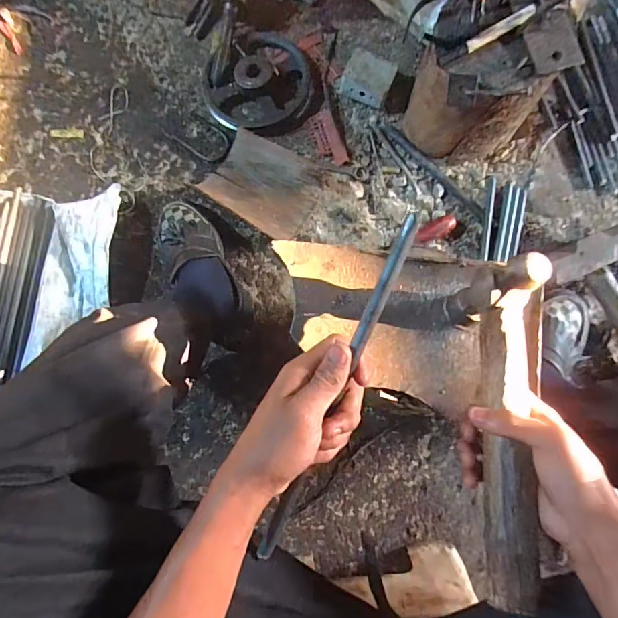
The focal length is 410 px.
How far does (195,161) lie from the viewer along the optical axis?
2.469 feet

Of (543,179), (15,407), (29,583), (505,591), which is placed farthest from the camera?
(543,179)

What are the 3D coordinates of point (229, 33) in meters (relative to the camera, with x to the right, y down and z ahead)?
(-0.144, -0.502, 0.757)

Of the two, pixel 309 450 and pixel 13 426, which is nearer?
pixel 309 450

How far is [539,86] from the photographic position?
1.889ft

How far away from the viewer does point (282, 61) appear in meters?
0.762

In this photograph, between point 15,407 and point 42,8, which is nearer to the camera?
point 15,407

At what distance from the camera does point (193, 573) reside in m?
0.268

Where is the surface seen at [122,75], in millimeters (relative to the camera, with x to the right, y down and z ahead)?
(-351, -438, 781)

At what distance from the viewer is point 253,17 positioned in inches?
30.94

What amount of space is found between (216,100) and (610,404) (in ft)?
2.499

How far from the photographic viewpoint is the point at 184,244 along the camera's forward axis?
2.072 feet

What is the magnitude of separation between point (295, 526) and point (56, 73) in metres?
0.905

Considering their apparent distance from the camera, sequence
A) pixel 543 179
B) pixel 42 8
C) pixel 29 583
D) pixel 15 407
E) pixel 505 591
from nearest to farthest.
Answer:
1. pixel 29 583
2. pixel 505 591
3. pixel 15 407
4. pixel 543 179
5. pixel 42 8

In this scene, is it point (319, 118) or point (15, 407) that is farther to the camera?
point (319, 118)

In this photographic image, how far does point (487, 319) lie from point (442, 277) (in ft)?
0.328

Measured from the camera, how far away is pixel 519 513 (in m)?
0.320

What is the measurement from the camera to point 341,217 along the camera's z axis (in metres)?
0.725

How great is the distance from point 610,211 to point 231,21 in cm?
74.9

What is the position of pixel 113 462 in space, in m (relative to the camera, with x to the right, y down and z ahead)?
(-0.168, 0.132, 0.357)

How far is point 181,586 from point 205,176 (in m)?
0.638

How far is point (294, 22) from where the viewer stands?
2.598ft

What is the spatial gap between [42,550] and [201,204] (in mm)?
581
